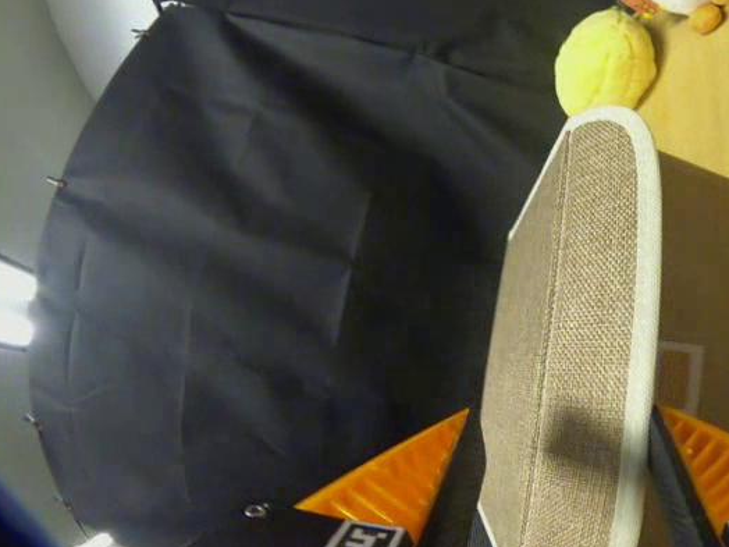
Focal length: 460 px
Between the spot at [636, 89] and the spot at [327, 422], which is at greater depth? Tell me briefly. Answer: The spot at [327, 422] is deeper.
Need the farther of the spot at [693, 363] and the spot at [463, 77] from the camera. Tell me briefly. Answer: It would be the spot at [463, 77].
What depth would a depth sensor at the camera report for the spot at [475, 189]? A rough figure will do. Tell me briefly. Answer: The spot at [475, 189] sits about 109 cm away.
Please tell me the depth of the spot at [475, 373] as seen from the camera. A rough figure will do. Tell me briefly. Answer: Estimated at 108 cm.
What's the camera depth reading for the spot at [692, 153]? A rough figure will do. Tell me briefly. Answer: I'd estimate 36 cm.
